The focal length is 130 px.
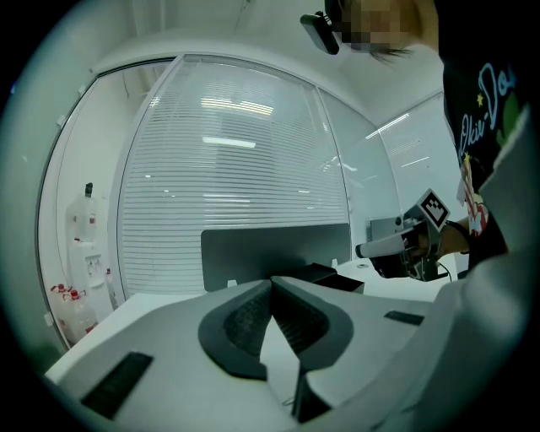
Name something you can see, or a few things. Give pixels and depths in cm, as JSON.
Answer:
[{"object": "dark partition panel", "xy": [270, 250], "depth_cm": 50.4}]

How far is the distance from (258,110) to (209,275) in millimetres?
870

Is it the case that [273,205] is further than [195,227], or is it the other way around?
[273,205]

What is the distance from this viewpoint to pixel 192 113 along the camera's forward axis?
0.489 meters

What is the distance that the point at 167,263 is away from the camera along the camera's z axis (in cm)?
38.2

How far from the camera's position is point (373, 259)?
0.642 ft

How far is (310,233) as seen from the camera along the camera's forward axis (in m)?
0.585

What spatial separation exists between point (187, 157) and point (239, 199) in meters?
0.290

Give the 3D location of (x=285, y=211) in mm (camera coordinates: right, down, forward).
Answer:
(81, -9, 595)

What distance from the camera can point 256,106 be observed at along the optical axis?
24.79 inches

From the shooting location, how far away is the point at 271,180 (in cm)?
59.1

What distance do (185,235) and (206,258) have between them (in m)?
0.119

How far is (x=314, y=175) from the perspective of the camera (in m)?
0.698

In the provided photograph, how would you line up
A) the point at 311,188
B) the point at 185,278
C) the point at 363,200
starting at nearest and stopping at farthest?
the point at 185,278 → the point at 311,188 → the point at 363,200

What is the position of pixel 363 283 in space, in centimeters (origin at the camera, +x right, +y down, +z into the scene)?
(30.0, 22.1, 31.9)

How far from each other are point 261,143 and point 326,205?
49.3 centimetres

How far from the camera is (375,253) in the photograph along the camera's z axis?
162mm

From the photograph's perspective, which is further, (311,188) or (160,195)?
(311,188)
